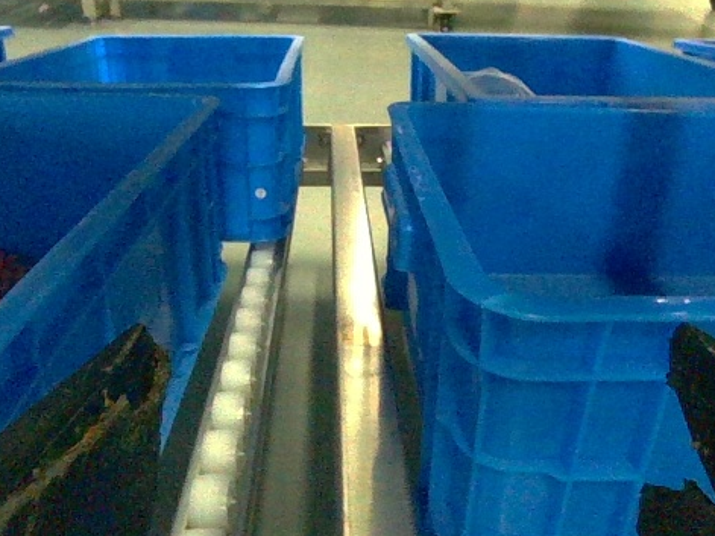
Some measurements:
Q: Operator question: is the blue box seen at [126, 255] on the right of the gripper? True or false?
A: False
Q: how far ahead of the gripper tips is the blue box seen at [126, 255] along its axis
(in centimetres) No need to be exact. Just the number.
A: 18
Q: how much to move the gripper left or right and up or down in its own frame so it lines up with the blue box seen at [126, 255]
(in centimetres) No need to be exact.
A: left by 13, then down by 10
